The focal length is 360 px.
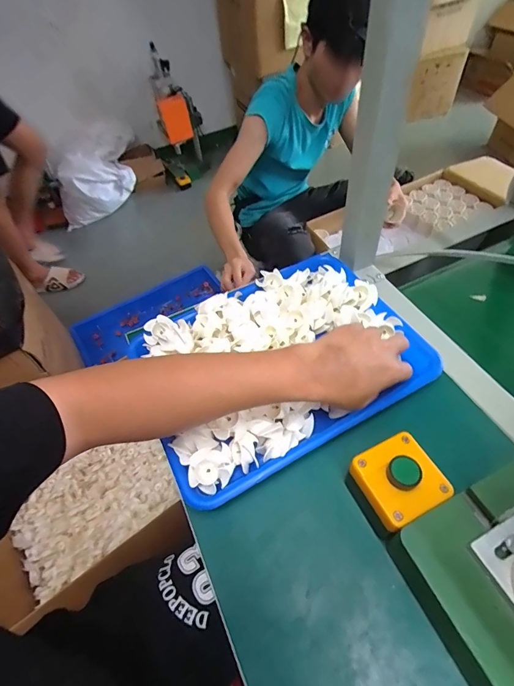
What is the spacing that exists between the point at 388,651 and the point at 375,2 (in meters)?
0.584

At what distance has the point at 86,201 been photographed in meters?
1.792

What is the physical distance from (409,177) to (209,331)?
112.3 centimetres

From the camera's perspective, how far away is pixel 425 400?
0.436 metres

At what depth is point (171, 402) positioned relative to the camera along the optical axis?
0.328 metres

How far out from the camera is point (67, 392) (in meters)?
0.300

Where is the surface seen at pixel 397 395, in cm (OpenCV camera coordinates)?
(15.9, 5.9, 41.1)

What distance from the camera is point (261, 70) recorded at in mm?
2009

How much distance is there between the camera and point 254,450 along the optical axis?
384mm

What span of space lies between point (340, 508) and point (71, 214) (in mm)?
2004

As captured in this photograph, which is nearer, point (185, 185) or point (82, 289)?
point (82, 289)

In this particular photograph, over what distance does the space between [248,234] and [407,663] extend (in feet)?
4.037

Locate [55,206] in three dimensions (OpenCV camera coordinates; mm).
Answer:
(-1076, -730, 1935)

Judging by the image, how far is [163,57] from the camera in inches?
77.09

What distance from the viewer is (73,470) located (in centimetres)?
96.9

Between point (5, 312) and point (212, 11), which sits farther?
point (212, 11)

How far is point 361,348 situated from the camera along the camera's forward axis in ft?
1.184

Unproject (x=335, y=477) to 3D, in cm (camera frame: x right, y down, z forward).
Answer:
(8.5, 14.5, 39.0)

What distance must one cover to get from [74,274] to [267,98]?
3.733 feet

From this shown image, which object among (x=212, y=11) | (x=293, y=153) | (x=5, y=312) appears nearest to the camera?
(x=5, y=312)

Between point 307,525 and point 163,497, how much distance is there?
0.635 metres

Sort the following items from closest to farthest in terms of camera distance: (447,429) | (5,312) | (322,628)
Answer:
(322,628) → (447,429) → (5,312)
